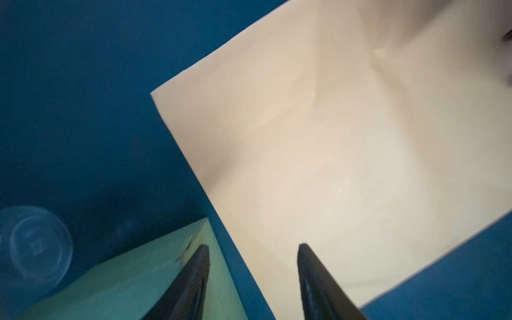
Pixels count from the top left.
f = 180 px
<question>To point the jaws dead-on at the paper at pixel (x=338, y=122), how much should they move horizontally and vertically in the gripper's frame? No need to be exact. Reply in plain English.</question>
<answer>Translate 81 millimeters to the right and 38 millimeters up.</answer>
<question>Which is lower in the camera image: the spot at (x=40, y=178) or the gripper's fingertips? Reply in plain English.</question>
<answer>The gripper's fingertips are lower in the camera image.</answer>
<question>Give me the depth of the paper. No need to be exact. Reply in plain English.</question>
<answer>That's 172 millimeters.</answer>
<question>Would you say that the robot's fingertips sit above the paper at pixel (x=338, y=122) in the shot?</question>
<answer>No.</answer>
